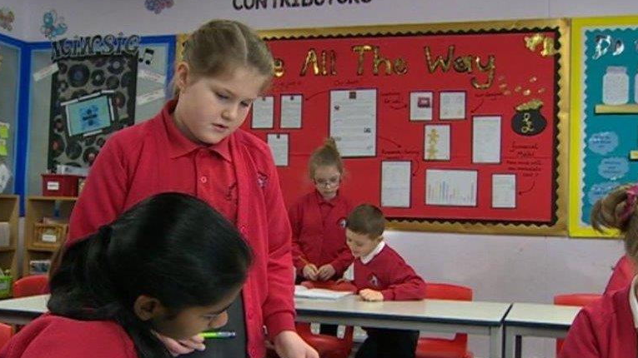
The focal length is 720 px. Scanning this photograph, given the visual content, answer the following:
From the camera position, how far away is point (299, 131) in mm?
4952

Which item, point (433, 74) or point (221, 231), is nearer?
point (221, 231)

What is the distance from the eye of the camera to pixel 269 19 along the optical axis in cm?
512

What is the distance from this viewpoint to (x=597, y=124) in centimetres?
438

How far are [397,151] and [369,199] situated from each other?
369mm

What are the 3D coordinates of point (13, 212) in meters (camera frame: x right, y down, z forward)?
(-2.21, 0.25, 5.21)

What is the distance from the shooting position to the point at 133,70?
210 inches

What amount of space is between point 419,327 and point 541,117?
219 centimetres

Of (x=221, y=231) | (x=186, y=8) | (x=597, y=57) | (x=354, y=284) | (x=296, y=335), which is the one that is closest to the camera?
(x=221, y=231)

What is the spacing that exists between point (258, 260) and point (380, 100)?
3.48 meters

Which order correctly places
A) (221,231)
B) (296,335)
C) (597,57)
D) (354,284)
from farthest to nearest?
(597,57), (354,284), (296,335), (221,231)

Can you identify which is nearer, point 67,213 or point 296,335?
point 296,335

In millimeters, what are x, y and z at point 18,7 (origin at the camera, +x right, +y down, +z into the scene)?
(-2322, -1331, 5585)

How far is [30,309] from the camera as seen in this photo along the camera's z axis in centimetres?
277

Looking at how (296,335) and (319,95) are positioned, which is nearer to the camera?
(296,335)

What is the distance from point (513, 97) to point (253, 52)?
348cm

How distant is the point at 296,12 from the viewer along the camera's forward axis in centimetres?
505

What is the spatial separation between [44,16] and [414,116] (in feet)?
9.95

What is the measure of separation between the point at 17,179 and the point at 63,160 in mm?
422

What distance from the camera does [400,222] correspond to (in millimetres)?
4728

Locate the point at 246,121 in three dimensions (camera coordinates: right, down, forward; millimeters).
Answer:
(-505, -398, 5018)

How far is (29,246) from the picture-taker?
5.27 metres

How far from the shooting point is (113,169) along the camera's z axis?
132 cm
